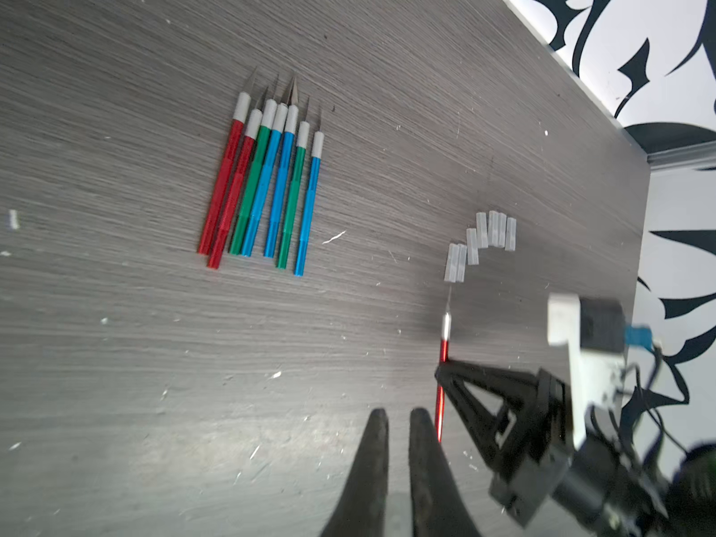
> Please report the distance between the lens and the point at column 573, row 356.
Around 186mm.
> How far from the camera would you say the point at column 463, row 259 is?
The depth is 340mm.
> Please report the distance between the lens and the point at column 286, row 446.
I'd estimate 266mm.
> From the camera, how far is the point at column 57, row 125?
The depth is 196mm.
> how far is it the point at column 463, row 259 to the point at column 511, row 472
They're about 202mm apart.
